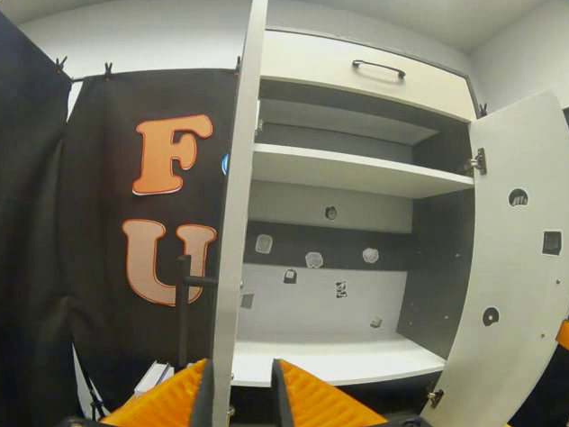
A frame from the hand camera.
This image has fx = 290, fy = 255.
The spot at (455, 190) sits 60.0 centimeters from the camera.
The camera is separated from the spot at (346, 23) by 127.9 centimeters.
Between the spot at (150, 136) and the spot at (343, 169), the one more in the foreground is the spot at (343, 169).
